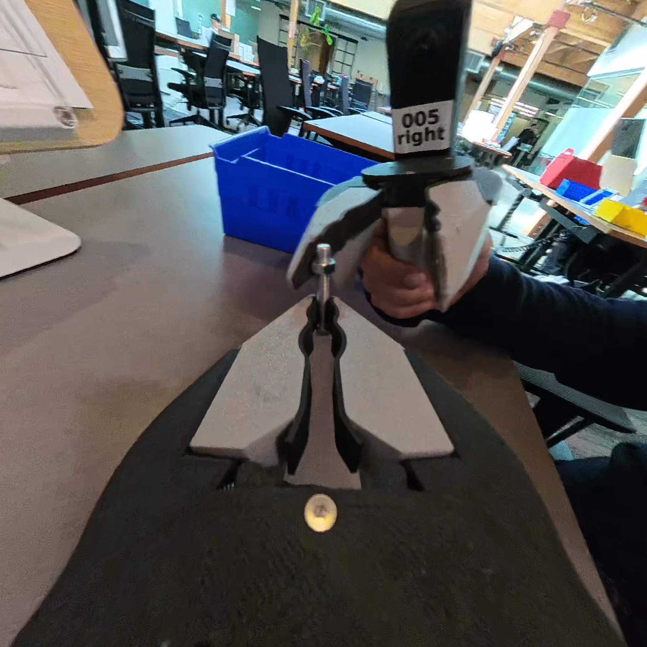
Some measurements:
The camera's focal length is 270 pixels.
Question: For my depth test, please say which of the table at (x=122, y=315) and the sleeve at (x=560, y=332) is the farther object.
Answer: the sleeve

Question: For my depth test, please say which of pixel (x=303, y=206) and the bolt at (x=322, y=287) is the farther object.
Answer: pixel (x=303, y=206)

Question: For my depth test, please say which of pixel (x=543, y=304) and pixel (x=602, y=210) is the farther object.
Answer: pixel (x=602, y=210)

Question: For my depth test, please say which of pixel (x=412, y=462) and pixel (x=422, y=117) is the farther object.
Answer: pixel (x=422, y=117)

